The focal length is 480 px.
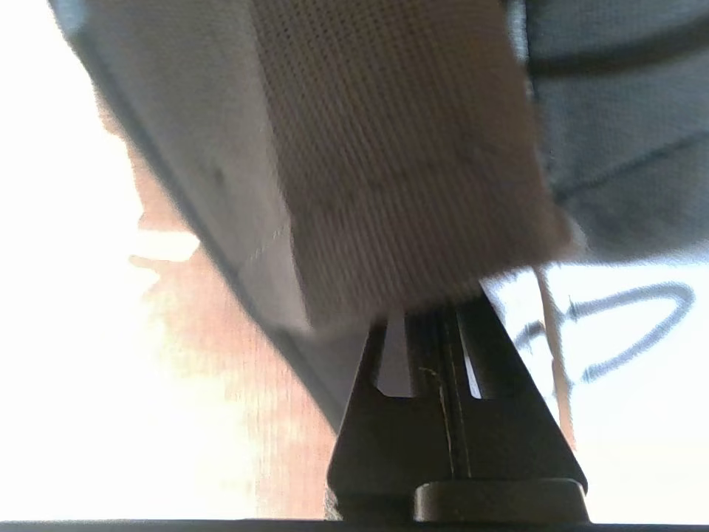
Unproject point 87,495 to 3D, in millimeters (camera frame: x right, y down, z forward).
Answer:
(-94, 81, 173)

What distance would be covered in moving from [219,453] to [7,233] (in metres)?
0.10

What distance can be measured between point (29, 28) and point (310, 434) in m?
0.15

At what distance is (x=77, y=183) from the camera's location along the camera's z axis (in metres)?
0.14

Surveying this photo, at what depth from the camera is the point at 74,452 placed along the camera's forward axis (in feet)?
0.55

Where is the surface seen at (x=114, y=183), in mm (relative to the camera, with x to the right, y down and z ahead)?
(-67, -23, 139)

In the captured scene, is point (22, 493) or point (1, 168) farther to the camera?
point (22, 493)

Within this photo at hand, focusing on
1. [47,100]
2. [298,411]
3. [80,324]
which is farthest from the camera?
[298,411]

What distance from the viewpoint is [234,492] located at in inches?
7.21

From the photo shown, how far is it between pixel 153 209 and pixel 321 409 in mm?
90

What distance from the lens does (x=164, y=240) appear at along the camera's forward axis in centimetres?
14.7

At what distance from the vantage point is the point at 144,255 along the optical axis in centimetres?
14.8

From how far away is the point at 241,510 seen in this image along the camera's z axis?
0.625ft

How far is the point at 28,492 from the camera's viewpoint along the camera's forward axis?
0.555 feet

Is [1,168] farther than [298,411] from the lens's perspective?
No

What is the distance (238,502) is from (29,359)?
89mm

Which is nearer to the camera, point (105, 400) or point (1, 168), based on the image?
point (1, 168)

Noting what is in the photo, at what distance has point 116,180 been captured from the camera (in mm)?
139

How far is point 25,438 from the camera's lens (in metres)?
0.16

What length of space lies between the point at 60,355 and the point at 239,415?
6.0 cm

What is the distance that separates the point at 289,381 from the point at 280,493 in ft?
0.17

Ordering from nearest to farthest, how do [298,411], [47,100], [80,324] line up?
1. [47,100]
2. [80,324]
3. [298,411]

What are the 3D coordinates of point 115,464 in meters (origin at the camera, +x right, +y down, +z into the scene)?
(-0.083, 0.069, 0.171)
